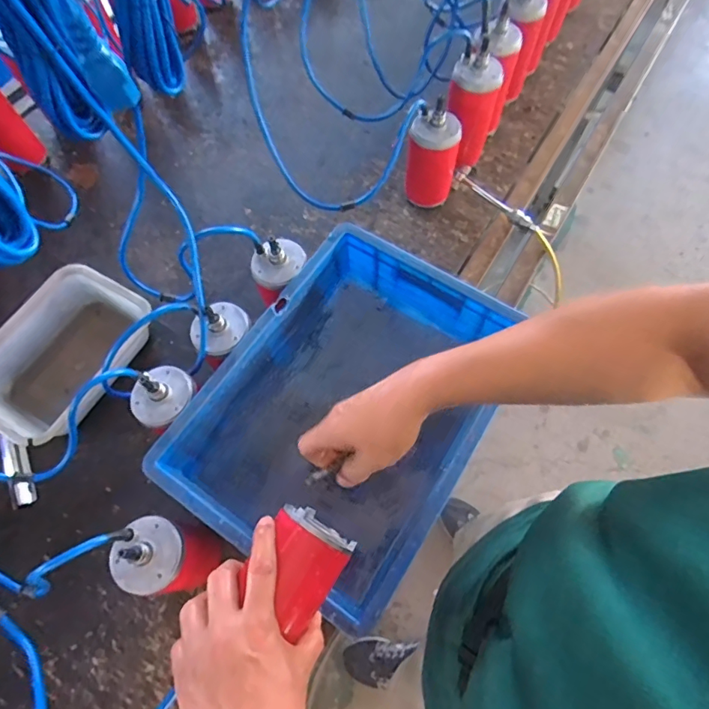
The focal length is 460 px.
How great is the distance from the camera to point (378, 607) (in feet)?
1.475

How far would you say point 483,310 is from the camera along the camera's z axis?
0.583 metres

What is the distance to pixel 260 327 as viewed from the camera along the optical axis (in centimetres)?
57.0

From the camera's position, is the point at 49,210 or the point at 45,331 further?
the point at 49,210

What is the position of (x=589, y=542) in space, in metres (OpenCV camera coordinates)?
(0.167, 0.133, 0.329)

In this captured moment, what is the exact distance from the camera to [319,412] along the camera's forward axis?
636 millimetres

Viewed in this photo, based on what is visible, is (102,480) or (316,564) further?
(102,480)

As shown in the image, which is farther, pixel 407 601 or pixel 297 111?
pixel 407 601

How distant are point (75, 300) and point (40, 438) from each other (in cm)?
22.7

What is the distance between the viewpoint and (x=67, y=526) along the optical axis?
0.625 m

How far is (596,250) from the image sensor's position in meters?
1.618

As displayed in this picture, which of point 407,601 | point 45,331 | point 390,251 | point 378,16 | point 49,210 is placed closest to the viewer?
point 390,251

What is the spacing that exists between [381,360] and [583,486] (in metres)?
0.318

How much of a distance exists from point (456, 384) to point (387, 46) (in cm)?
95.7

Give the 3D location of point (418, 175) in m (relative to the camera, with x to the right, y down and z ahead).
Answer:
(0.107, -0.300, 0.775)

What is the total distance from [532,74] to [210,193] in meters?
0.677

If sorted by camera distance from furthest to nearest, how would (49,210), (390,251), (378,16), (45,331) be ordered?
(378,16)
(49,210)
(45,331)
(390,251)

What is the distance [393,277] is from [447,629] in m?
0.421

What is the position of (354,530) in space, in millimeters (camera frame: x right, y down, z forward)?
(0, 224, 591)

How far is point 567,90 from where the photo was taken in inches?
35.60

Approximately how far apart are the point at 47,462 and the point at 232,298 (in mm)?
343

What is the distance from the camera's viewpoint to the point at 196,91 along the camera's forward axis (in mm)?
928

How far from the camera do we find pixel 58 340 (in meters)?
0.733
